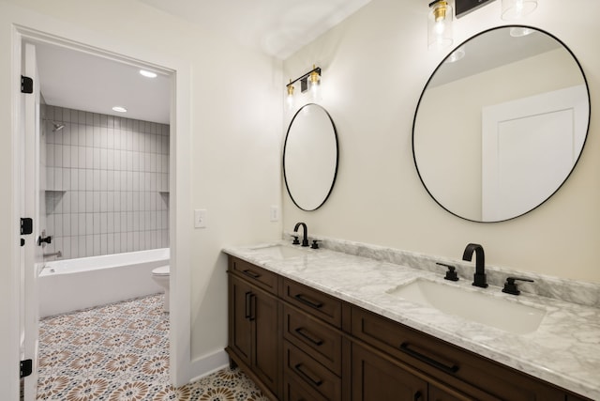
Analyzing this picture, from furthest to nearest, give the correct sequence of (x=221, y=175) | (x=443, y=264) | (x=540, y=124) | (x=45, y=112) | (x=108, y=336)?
(x=45, y=112) → (x=108, y=336) → (x=221, y=175) → (x=443, y=264) → (x=540, y=124)

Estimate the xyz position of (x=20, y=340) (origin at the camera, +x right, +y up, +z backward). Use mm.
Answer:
(-1436, -717, -1416)

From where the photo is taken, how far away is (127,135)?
13.4 feet

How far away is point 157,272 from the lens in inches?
115

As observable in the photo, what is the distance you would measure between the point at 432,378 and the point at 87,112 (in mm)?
4763

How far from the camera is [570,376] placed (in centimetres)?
60

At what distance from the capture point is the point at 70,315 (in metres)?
2.91

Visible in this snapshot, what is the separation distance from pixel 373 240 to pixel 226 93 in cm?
151

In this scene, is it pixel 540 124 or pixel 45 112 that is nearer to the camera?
pixel 540 124

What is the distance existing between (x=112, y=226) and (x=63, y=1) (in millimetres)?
3232

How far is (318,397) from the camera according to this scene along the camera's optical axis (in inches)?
49.8

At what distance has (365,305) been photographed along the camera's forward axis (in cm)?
102

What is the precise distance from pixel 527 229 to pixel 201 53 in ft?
7.12

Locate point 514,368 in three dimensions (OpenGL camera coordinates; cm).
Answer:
(52, -41, -67)

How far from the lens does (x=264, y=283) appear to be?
1.64 m

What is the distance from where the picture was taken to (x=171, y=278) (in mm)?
1939

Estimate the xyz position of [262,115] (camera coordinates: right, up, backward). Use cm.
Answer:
(-31, 71, -229)

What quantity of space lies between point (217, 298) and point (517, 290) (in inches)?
70.9

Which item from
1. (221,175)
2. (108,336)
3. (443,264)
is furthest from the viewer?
(108,336)

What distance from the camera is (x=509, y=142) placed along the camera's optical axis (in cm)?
117

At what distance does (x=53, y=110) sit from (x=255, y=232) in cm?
339

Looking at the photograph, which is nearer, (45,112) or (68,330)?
(68,330)

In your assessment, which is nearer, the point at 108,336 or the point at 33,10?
the point at 33,10
